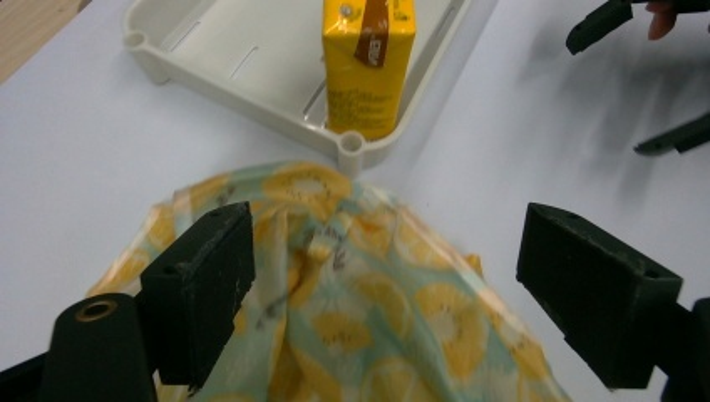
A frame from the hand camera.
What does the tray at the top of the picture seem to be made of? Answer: It seems to be made of white plastic.
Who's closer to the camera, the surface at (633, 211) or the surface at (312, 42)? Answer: The surface at (633, 211).
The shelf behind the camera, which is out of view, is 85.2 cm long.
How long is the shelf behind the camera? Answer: The shelf behind the camera is 85.2 cm long.
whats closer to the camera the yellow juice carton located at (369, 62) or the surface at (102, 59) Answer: The yellow juice carton located at (369, 62).
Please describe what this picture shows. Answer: Between two black gripper jaws lies a crumpled pale blue-green item with a yellow fruit print, on a white surface near a white tray holding a yellow carton, with parts of another dark gripper-like tool at the upper right.
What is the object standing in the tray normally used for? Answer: Holding a drink
